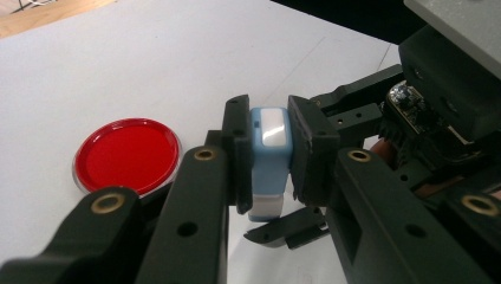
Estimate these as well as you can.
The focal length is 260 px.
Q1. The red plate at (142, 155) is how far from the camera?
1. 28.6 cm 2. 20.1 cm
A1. 2

